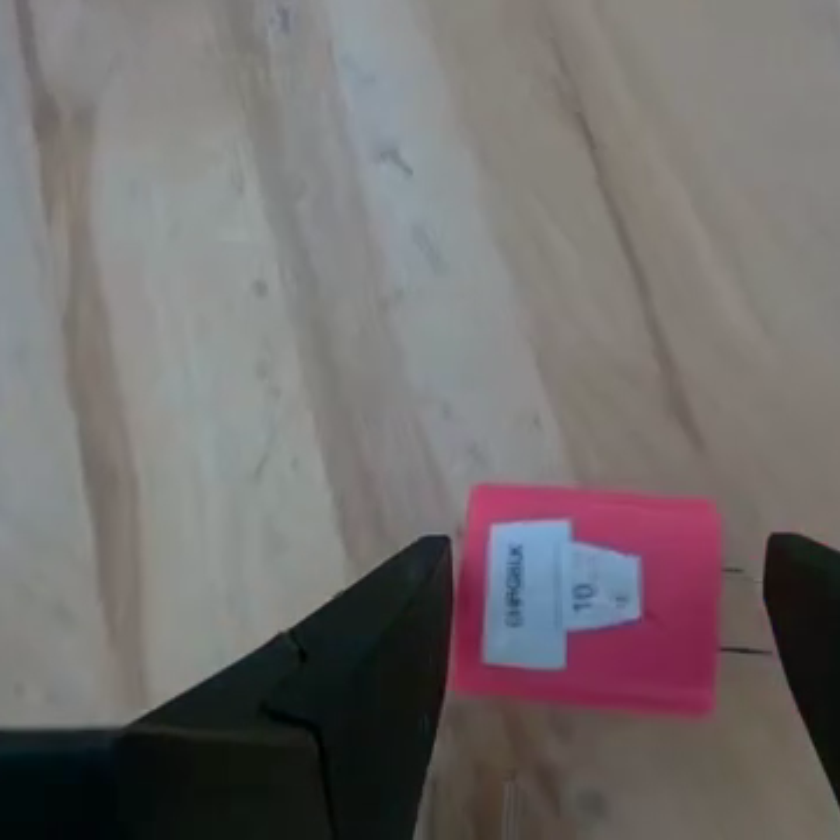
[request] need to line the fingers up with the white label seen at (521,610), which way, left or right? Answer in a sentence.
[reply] Horizontally, the white label seen at (521,610) is offset from the gripper to the left.
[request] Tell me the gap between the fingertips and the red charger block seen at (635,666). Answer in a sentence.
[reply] The distance from the fingertips to the red charger block is 1.5 cm.
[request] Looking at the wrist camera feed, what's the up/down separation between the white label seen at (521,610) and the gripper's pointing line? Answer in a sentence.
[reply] To line the gripper up with the white label seen at (521,610) in its own frame, it must move 0.5 cm down.
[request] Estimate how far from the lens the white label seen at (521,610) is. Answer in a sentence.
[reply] In camera coordinates, the white label seen at (521,610) has a depth of 10.6 cm.
